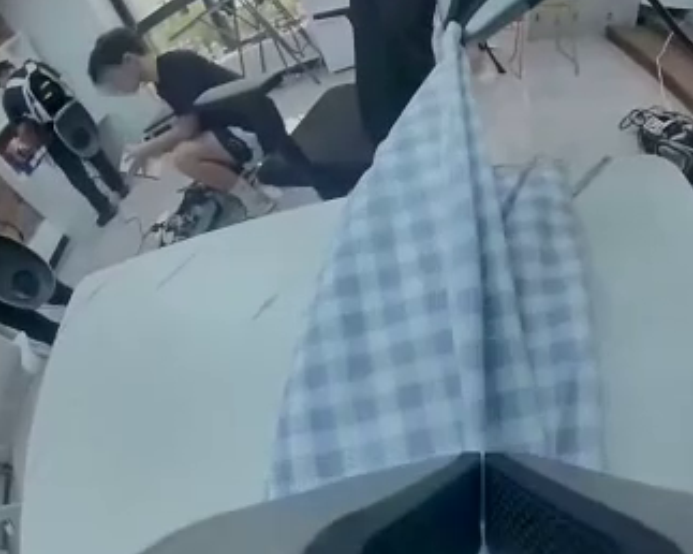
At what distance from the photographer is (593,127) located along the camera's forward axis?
118.0cm

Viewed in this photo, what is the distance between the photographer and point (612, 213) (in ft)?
0.538

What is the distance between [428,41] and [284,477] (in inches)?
33.29

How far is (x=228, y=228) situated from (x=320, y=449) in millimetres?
230

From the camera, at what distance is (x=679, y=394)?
0.314 feet

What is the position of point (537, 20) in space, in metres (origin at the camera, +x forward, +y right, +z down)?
(1.723, 1.182, -1.919)

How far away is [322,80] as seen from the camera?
100.99 inches

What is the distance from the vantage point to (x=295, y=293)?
9.56 inches

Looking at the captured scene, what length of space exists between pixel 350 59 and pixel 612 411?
117.92 inches

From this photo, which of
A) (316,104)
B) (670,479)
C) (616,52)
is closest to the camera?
(670,479)

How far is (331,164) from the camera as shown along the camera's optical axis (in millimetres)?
846

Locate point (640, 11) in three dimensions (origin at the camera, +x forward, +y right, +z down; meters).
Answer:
(1.404, 1.996, -2.194)

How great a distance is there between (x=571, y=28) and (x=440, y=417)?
114.57 inches

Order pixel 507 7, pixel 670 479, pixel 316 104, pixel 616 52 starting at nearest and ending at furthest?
1. pixel 670 479
2. pixel 507 7
3. pixel 316 104
4. pixel 616 52

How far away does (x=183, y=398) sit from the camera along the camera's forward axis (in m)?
0.240

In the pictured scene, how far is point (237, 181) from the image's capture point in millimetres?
1541

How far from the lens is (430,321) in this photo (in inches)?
6.91

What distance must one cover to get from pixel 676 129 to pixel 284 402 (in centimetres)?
162.4

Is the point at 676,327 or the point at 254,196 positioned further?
the point at 254,196

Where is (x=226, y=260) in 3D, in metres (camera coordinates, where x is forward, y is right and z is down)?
(0.300, -0.106, -0.014)

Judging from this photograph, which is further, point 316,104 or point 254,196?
point 254,196

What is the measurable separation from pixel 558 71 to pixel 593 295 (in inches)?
86.65

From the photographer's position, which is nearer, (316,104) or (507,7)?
(507,7)
